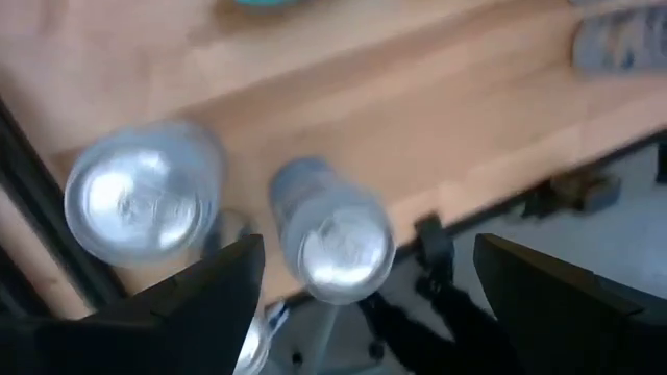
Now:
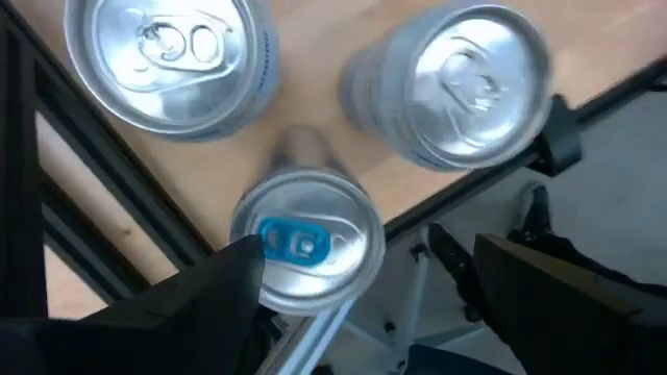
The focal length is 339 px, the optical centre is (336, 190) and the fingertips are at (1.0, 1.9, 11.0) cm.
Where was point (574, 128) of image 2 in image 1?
[444, 238]
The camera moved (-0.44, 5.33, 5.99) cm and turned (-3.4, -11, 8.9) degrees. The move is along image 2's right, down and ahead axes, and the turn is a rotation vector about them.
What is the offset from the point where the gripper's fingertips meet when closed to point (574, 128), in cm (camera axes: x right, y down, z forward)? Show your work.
In image 1: (444, 238)
Lens distortion: small
Without the rotation = (444, 238) rotated by (3.4, 11, -8.9) degrees = (526, 197)
Disparity in y = 197 - 128 = 69 px
Pixels from centre = 197 - 190 = 7 px
Depth = (focal length × move down - pixels from centre × move ahead) / disparity = (339 × 5.33 - 7 × 5.99) / 69 = (1806.87 - 41.93) / 69 = 1764.94 / 69 = 25.6 cm
Right of the camera ≈ 18.3 cm
Down from the camera ≈ -4.8 cm
Offset = (right, down, depth) - fingertips = (18.3, -4.8, 25.6) - (1.0, 1.9, 11.0) = (17.3, -6.7, 14.6) cm
Between the fingers? no
